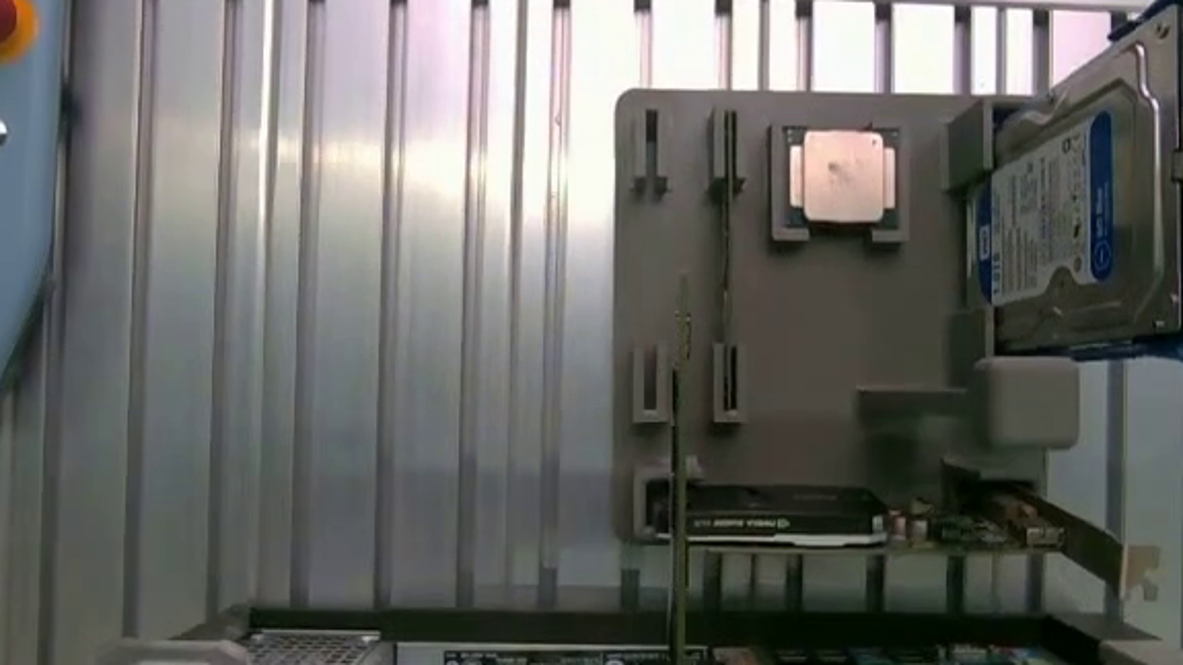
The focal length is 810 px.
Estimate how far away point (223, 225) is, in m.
0.388
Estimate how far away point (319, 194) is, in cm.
39.0
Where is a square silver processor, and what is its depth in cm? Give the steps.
Location: (840, 169)
Endpoints: (791, 177), (893, 177)
Span in pixels = 893 − 791 = 102 px
Real span ≈ 4.8 cm
Distance = focal length × real span ÷ span in pixels = 810 × 4.8 ÷ 102 = 38.1 cm
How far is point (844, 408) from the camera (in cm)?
38.7
